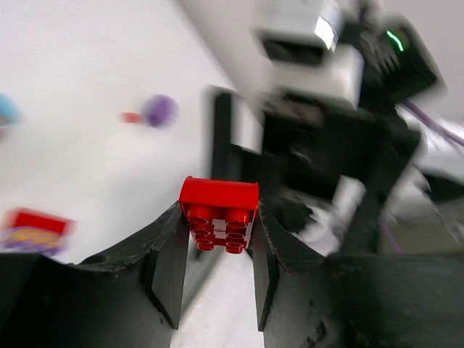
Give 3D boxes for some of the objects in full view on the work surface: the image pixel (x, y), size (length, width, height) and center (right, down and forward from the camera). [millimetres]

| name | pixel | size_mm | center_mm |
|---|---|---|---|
| purple bottle | [159, 110] | [99, 57, 33] | [-136, -131, 566] |

